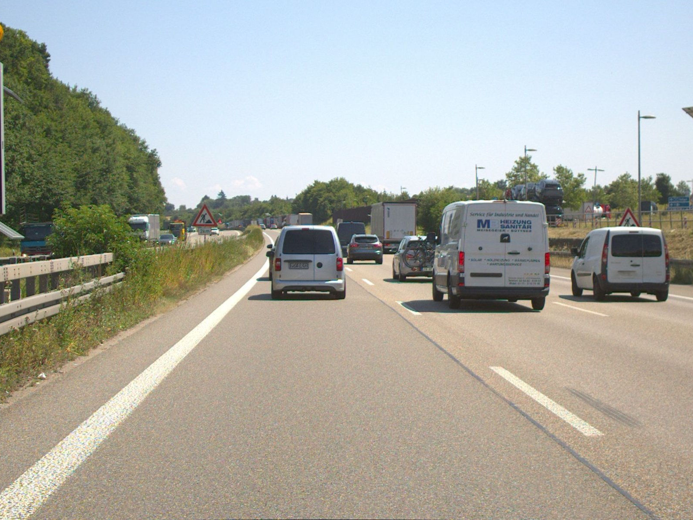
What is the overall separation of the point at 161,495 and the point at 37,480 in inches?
38.5

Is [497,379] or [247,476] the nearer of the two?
[247,476]

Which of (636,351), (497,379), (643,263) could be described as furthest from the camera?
(643,263)

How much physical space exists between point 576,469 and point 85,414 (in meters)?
4.79

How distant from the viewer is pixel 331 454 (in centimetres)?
1072

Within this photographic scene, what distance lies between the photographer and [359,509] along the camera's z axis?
332 inches

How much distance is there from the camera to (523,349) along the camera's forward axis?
2093 cm

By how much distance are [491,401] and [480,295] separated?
15373 millimetres

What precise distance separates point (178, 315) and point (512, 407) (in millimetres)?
15828

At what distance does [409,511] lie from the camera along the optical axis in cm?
846

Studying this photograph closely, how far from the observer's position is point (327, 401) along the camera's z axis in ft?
46.2

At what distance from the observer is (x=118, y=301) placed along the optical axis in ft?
82.8

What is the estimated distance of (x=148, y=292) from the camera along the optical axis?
2889 centimetres

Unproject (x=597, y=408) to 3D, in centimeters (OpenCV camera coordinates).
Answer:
(232, 137, 1377)

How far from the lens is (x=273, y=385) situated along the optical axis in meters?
15.6

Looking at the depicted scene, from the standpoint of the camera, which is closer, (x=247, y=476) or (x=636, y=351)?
(x=247, y=476)

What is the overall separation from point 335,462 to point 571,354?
10162 mm

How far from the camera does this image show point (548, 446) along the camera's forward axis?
36.8 feet

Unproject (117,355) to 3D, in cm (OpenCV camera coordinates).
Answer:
(-298, 124, 1925)

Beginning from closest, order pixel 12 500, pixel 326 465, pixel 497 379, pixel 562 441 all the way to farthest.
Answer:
pixel 12 500, pixel 326 465, pixel 562 441, pixel 497 379

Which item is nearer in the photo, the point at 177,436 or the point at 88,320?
the point at 177,436

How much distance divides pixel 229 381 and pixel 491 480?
6.80 metres

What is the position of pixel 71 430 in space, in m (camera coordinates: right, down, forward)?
(-2.20, 1.36, 11.85)
